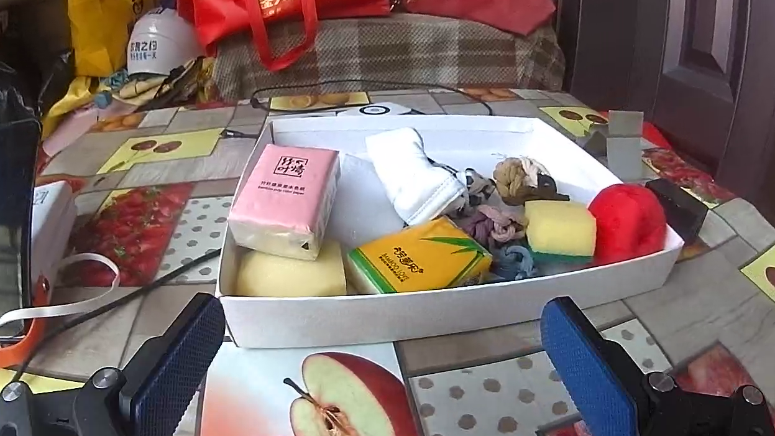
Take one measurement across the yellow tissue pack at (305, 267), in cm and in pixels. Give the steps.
Physical span ≈ 5.8 cm
Edge pixels: (238, 270), (343, 266)
Apparent span = √((343 − 238)² + (270 − 266)²) = 105 px
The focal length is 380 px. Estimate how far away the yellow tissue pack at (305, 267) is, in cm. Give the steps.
Distance = focal length × physical span / apparent span = 380 × 5.8 / 105 = 21.0 cm
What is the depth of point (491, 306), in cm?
19.1
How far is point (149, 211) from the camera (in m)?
0.30
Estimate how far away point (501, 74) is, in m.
0.72
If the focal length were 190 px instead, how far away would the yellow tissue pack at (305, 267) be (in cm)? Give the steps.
Distance = focal length × physical span / apparent span = 190 × 5.8 / 105 = 10.5 cm
